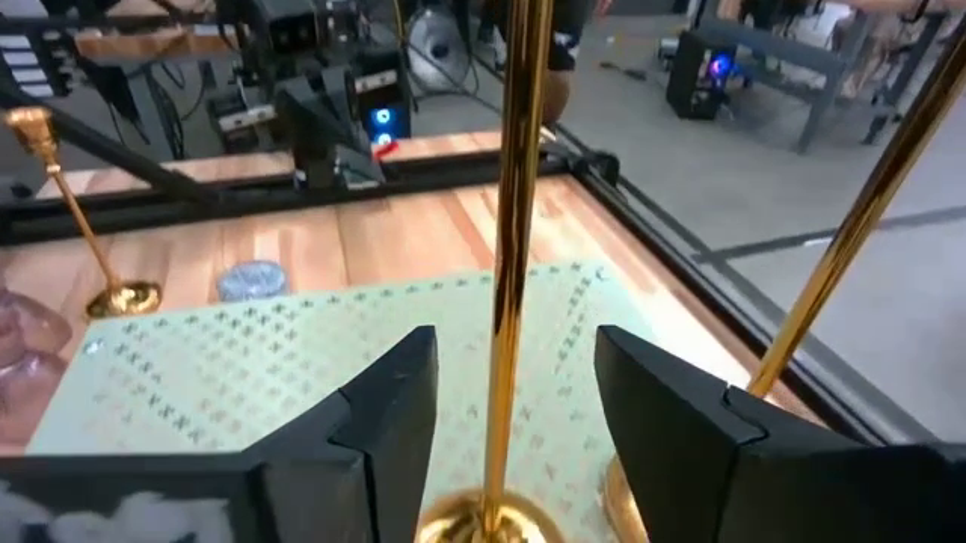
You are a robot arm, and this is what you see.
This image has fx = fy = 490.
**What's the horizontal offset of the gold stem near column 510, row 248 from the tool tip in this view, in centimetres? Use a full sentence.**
The lateral offset of the gold stem near column 510, row 248 from the gripper fingertips is 0.4 cm to the left.

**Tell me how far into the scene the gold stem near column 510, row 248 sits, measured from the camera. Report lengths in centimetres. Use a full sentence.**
From the lens, the gold stem near column 510, row 248 is about 9.8 cm away.

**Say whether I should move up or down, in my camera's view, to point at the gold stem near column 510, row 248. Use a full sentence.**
For the jaws to point directly at the gold stem near column 510, row 248, the camera frame direction is up.

